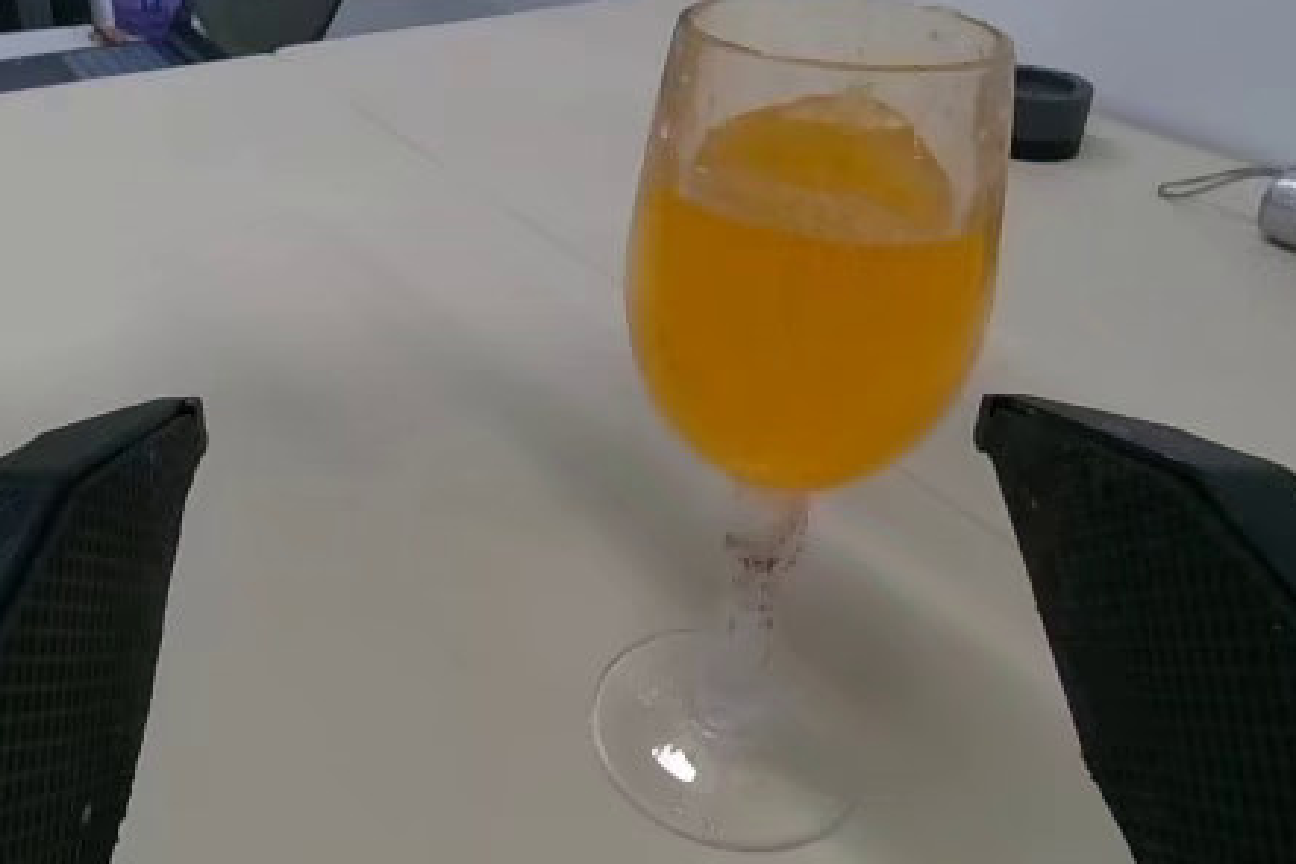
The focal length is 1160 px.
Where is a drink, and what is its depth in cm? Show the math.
Pixel: (806, 265)
Edge pixels: (630, 293), (988, 293)
Size in pixels = 988 − 630 = 358 px
Actual size ≈ 7.0 cm
Distance from the camera = focal length × actual size ÷ size in pixels = 1160 × 7.0 ÷ 358 = 22.7 cm
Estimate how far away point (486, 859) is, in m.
0.25
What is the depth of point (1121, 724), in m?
0.08
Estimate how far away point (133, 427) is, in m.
0.09
